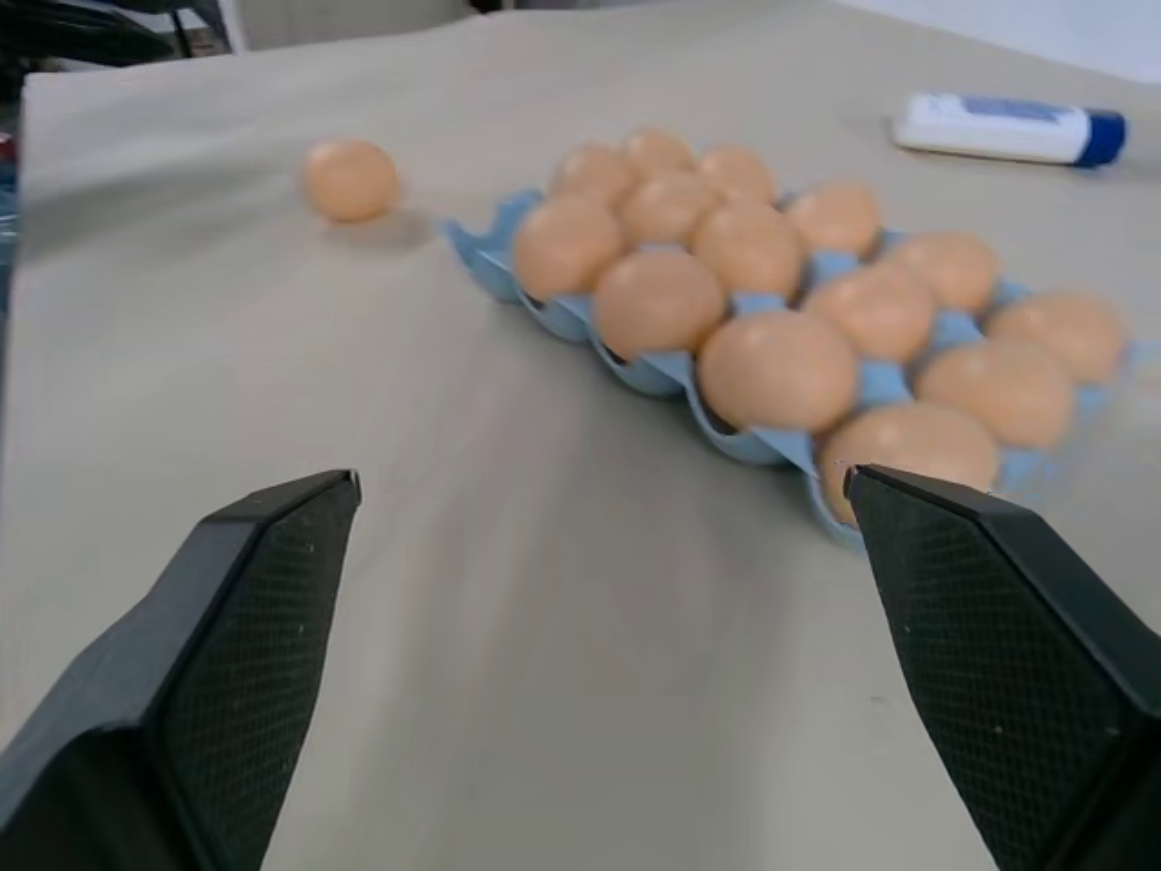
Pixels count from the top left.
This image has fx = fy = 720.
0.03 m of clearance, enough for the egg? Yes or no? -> No.
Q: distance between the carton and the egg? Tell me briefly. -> Around 0.108 m, point to point.
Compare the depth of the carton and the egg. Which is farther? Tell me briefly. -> My answer is the egg.
